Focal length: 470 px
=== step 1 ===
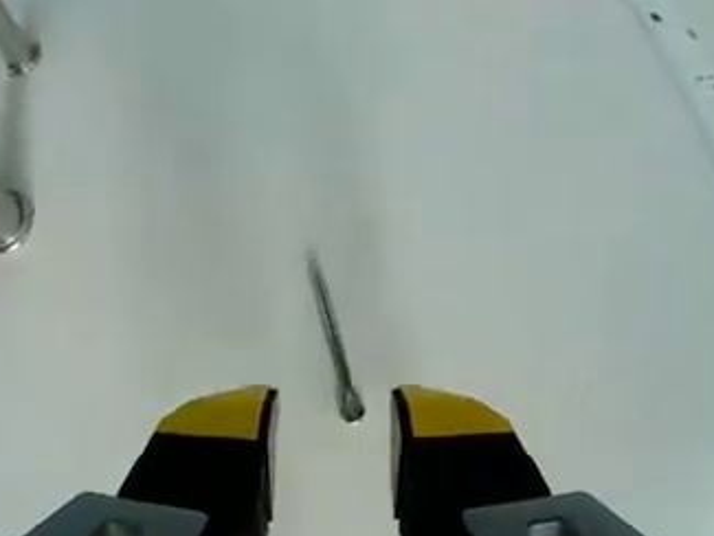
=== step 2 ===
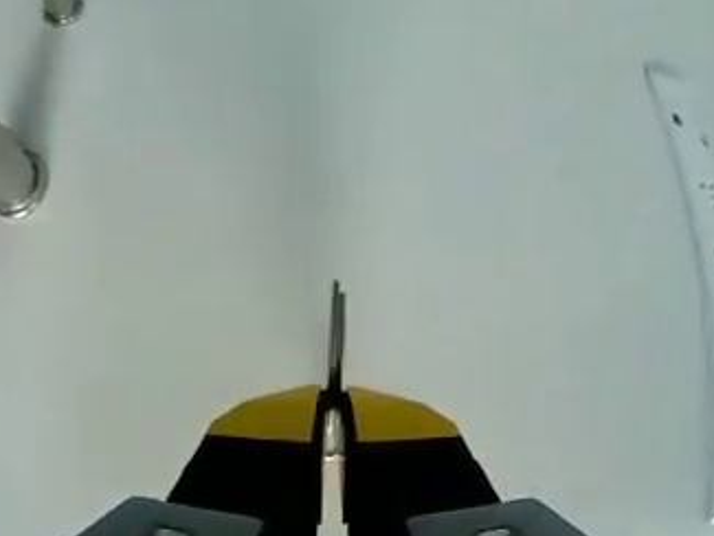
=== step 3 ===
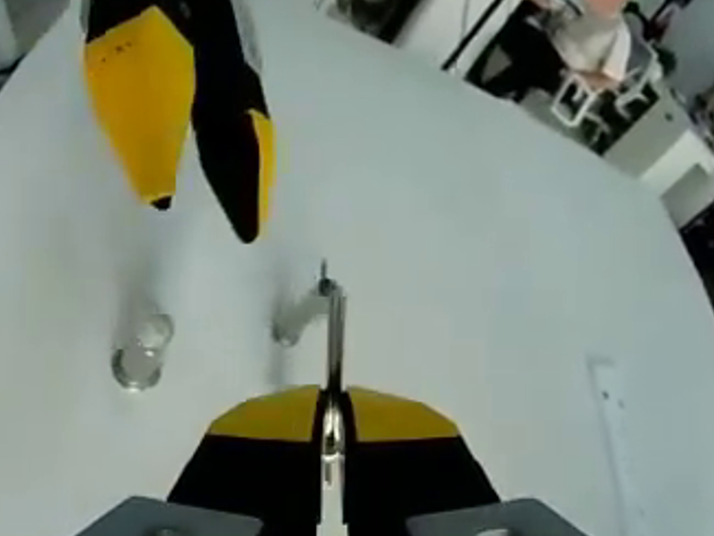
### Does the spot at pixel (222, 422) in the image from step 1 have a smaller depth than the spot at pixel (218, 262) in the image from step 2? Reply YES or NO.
YES

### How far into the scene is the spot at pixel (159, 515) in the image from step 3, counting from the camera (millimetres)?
60 millimeters

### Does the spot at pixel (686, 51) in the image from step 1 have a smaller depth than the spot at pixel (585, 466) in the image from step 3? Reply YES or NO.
YES

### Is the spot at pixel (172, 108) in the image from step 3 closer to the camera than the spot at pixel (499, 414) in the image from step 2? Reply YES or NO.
YES

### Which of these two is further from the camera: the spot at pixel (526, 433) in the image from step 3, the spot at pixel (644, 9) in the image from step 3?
the spot at pixel (644, 9) in the image from step 3

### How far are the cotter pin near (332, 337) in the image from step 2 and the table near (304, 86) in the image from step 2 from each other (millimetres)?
96 millimeters

